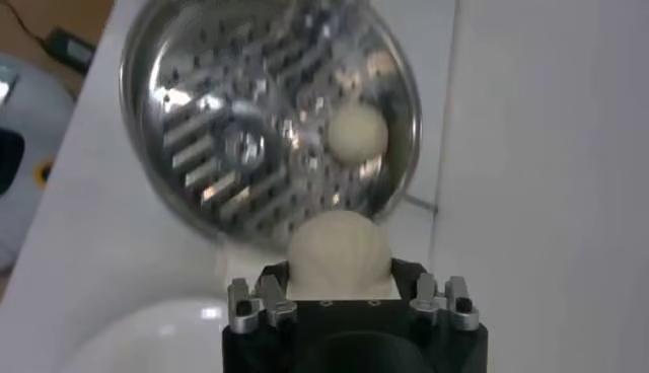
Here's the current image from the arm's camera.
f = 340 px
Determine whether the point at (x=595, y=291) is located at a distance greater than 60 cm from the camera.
no
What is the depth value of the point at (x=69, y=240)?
42.2 cm
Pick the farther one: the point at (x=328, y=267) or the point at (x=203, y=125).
the point at (x=203, y=125)
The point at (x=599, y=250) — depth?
39.9 cm
